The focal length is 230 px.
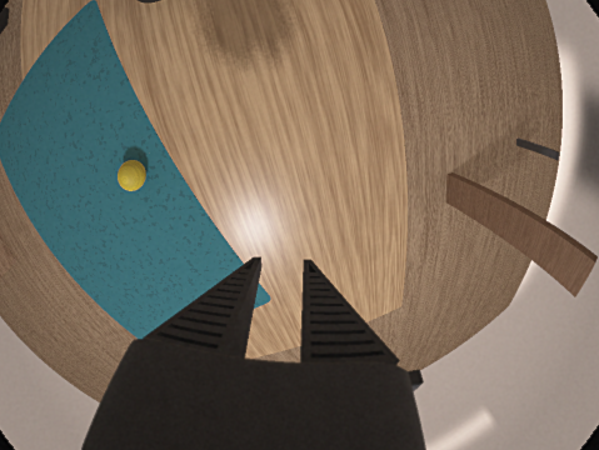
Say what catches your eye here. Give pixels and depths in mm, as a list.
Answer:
- ball [131,175]: 229 mm

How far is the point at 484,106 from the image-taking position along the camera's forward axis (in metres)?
1.121

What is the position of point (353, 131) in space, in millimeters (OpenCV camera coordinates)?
(79, -137, 307)

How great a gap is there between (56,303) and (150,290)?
2.125m

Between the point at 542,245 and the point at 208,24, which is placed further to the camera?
the point at 542,245

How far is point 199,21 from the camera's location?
18.9 cm

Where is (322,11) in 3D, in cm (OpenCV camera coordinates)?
(3.2, -29.5, 21.3)

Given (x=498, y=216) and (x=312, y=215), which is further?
(x=498, y=216)

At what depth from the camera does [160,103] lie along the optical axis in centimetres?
23.0

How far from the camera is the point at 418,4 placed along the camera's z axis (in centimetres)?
73.5

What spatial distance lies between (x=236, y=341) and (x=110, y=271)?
424 millimetres

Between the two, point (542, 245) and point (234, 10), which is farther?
point (542, 245)

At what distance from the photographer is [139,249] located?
0.316 metres

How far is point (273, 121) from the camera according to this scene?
0.916 ft

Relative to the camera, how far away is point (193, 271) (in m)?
0.358

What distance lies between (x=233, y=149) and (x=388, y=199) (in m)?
0.267

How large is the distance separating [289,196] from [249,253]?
11.5cm

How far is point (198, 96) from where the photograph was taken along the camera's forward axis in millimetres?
241
